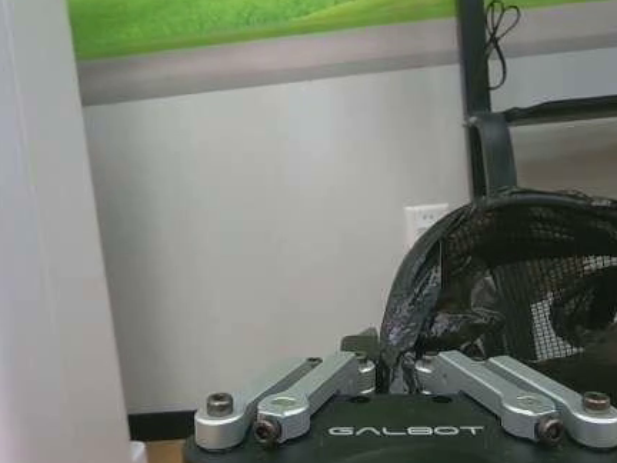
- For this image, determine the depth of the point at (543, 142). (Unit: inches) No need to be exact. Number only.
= 40
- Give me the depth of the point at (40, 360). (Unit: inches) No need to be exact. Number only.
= 28
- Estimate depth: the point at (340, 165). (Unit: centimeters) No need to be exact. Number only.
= 107
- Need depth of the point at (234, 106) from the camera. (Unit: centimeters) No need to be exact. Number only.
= 108
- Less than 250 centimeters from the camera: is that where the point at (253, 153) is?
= Yes
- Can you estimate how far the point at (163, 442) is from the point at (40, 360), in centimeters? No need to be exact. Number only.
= 54
